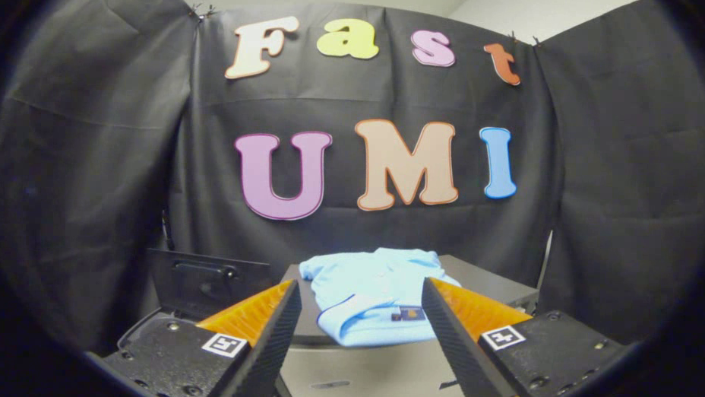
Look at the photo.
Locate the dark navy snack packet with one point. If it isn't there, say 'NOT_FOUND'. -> NOT_FOUND
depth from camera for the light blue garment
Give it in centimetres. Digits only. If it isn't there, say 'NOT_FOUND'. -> 31.7
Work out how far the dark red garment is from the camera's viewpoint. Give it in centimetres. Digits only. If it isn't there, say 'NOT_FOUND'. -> NOT_FOUND
